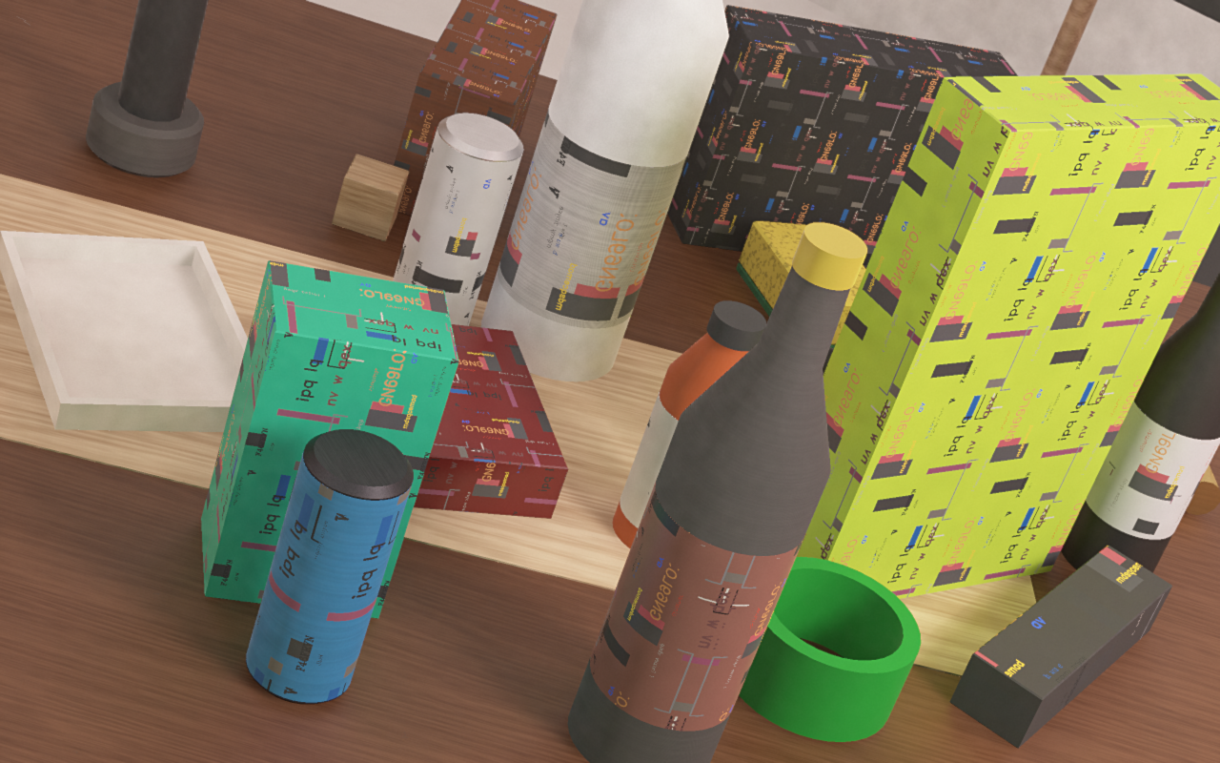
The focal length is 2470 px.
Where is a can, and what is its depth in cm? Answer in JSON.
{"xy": [459, 209], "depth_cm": 147.2}
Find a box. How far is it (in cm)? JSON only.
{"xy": [1060, 646], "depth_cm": 137.8}
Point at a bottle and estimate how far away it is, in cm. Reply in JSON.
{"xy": [720, 531], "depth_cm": 114.7}
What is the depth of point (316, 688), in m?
1.196
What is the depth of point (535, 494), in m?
1.384
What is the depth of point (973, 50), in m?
1.765
